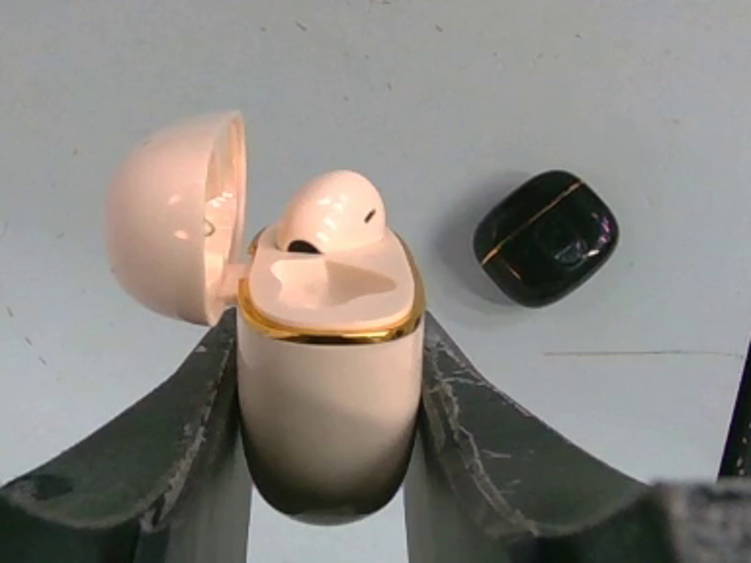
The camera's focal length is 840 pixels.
Which is nearer to us in this shot, the lid or the cream earbud at pixel (329, 223)?
Answer:
lid
the cream earbud at pixel (329, 223) how wide
In mm, please. No need to be exact. Digits only.
Answer:
15
How far back from the lens is the cream-white charging case, in mm? No need to be exact. Digits only.
Answer:
97
